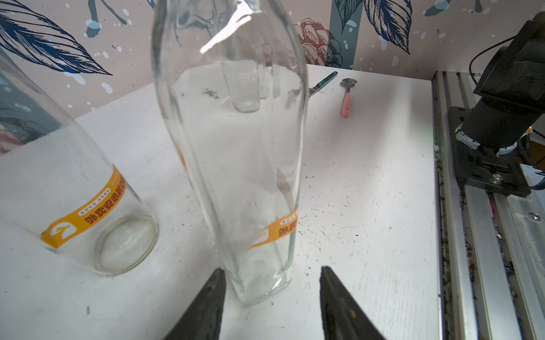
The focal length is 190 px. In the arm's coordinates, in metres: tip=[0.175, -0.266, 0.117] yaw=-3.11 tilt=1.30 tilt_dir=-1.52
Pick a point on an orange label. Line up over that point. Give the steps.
Orange label: at (80, 220)
Going straight down, the gripper lands at: (279, 324)
Offset right in the image ≈ -0.148 m
Offset up in the image ≈ 0.047 m
Image right, in the arm's axes = (cos(yaw), sin(yaw)) = (cos(-3.11), sin(-3.11)) = (-1.000, -0.032)
Image up, in the arm's axes = (-sin(yaw), cos(yaw)) = (0.032, -1.000)
Move = offset right × image right + offset up × image up = -0.148 × (-1.000, -0.032) + 0.047 × (0.032, -1.000) = (0.150, -0.042) m
Target = tip + move = (0.175, -0.266) + (0.150, -0.042) = (0.325, -0.308) m
Length of the move = √(0.150² + (-0.042)²) = 0.156 m
Lined up before the move (within 0.02 m)? 0.156 ≥ 0.02, so no
